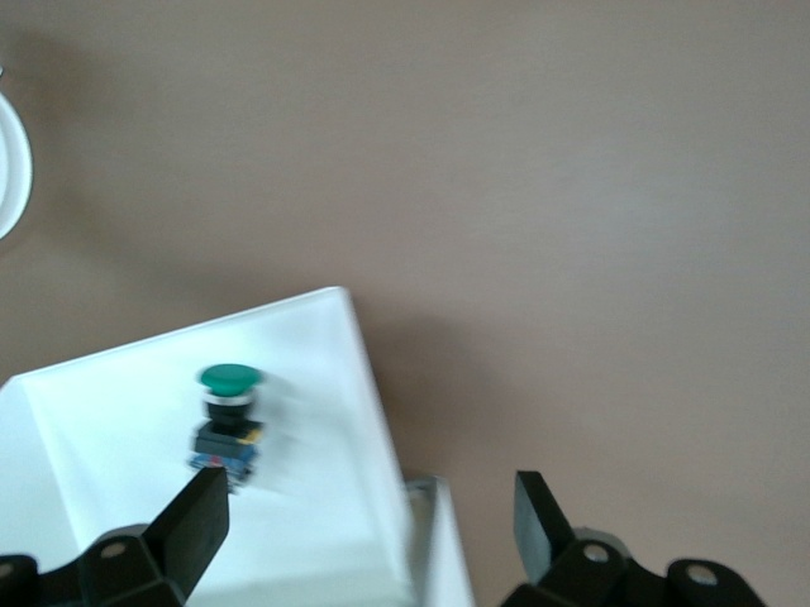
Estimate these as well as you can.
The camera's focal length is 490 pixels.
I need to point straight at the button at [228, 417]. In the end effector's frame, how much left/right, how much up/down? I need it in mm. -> 112 mm to the left and 38 mm down
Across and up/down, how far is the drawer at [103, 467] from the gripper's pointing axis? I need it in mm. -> 236 mm to the left and 99 mm down
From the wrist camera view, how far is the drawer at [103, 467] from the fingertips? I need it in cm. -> 34.1 cm
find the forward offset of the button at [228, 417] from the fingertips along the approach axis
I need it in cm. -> 17.2 cm
